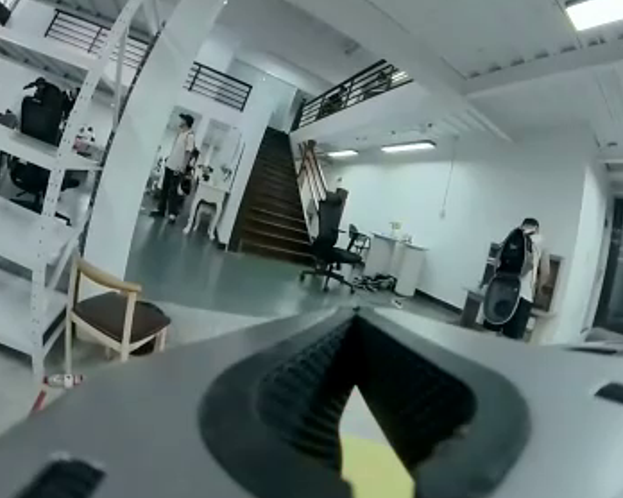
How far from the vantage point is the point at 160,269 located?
2.143 m

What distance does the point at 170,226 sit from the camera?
11.657 feet

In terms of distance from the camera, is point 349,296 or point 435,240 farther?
point 435,240

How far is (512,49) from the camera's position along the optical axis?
53.39 inches

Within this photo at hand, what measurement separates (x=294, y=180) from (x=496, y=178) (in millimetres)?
2900

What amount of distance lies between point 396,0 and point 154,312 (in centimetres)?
252.6

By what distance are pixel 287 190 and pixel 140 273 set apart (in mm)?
2527

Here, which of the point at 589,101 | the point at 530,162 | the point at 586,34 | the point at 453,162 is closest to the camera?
the point at 586,34

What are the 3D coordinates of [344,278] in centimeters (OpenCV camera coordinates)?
(42.4, 39.3, 356.8)

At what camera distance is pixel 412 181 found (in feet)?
12.833

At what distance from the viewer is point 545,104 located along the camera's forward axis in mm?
1812

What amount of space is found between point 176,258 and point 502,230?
135.93 inches

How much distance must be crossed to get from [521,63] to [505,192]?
1.569m

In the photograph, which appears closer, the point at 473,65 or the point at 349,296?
the point at 473,65

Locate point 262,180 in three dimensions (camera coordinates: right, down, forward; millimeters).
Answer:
(-742, -990, 3882)

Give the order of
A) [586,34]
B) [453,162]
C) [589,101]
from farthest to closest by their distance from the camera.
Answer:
1. [453,162]
2. [589,101]
3. [586,34]

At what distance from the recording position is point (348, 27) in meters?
1.537

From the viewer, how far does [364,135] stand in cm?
398.0

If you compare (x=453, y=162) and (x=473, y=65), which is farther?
(x=453, y=162)

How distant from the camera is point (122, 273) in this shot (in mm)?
1559

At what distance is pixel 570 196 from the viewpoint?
1981mm

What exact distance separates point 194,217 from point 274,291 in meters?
1.859

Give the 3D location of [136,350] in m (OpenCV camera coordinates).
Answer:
(-1.006, 0.620, 1.487)
